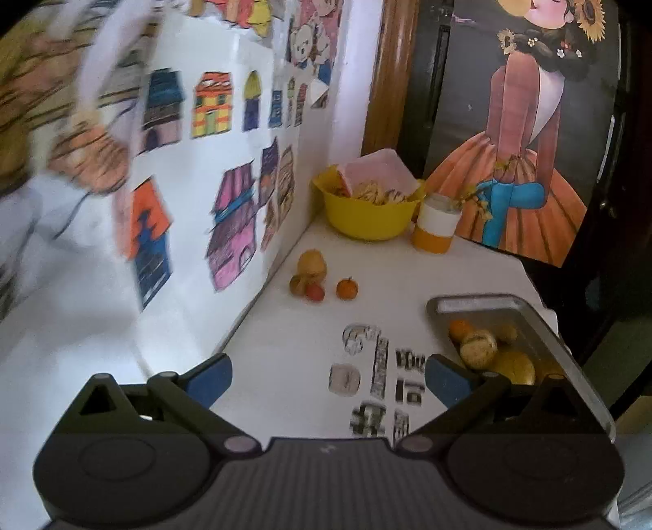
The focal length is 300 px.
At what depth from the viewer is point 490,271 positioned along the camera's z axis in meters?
0.55

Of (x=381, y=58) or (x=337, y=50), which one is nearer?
(x=337, y=50)

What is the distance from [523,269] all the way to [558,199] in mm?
403

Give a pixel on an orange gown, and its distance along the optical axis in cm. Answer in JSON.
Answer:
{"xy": [518, 175], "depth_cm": 73.7}

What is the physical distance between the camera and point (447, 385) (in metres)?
0.11

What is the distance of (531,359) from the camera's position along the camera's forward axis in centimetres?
34.2

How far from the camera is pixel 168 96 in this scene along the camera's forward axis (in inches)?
5.13

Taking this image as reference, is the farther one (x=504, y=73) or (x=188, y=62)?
(x=504, y=73)

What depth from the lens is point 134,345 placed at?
166 mm

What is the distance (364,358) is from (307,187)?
1.079 ft

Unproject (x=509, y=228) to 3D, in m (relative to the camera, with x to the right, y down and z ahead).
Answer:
(0.577, -0.174, 0.830)

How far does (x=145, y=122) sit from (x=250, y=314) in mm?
267

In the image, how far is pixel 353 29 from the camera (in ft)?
1.55

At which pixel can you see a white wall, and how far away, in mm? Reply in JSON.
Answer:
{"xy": [196, 228], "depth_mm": 205}

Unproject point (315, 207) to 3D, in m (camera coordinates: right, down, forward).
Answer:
(-0.026, -0.152, 0.600)

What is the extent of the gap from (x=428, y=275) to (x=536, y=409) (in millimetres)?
454

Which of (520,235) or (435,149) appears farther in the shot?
(520,235)

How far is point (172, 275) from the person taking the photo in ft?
0.63

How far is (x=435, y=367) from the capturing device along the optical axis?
124mm
